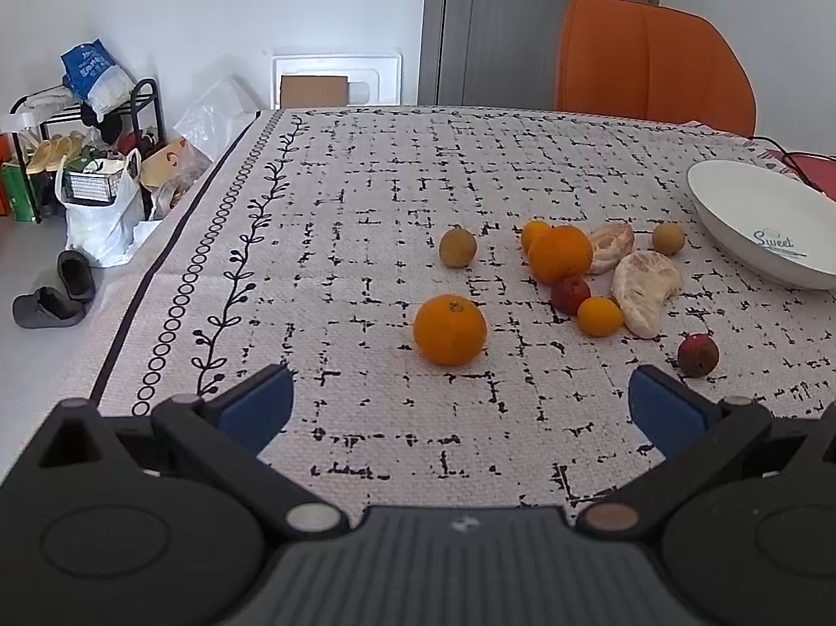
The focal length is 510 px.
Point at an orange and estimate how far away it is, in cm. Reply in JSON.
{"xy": [451, 327], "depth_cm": 25.6}
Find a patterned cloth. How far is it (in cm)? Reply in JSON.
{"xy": [303, 256], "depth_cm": 33.3}
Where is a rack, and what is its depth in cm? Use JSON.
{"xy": [147, 93], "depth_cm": 154.6}
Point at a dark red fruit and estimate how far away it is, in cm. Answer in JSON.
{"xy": [698, 355], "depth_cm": 26.4}
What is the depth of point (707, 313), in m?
0.324
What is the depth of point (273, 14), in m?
1.557
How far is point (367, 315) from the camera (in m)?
0.293
